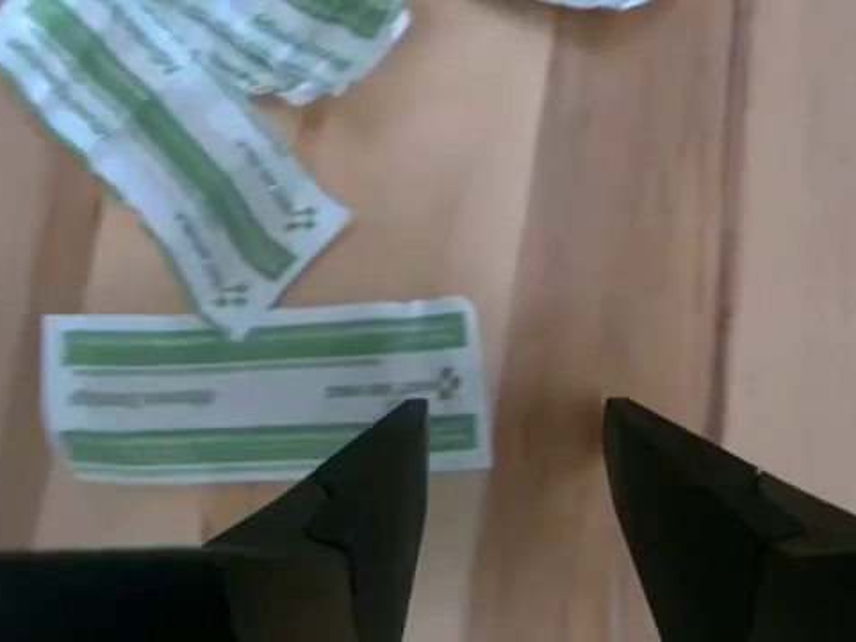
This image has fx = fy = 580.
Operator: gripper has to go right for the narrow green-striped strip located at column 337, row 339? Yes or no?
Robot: No.
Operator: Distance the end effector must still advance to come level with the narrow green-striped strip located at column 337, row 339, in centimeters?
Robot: 0.8 cm.
